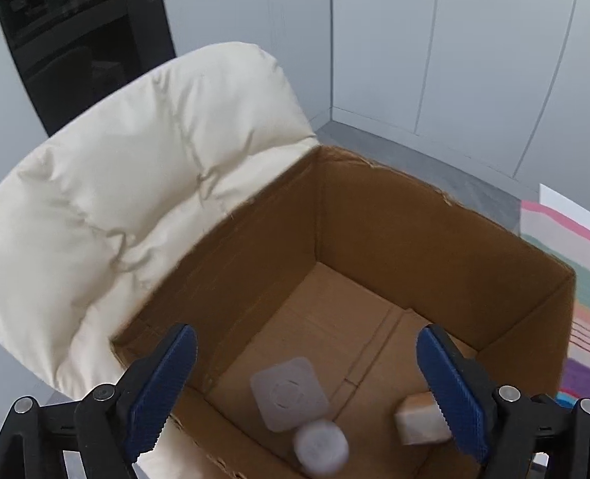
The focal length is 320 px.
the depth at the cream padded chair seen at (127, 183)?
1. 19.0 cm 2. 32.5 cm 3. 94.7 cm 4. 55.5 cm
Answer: 2.
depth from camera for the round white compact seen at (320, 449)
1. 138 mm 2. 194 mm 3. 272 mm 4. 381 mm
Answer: 3.
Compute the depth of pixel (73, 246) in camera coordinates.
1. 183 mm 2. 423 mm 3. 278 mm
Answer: 3.
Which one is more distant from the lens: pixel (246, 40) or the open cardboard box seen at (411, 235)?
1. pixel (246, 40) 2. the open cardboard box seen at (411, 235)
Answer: 1.
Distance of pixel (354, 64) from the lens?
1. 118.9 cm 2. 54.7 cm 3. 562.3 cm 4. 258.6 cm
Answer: 1.
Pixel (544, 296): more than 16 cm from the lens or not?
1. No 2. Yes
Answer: 2.
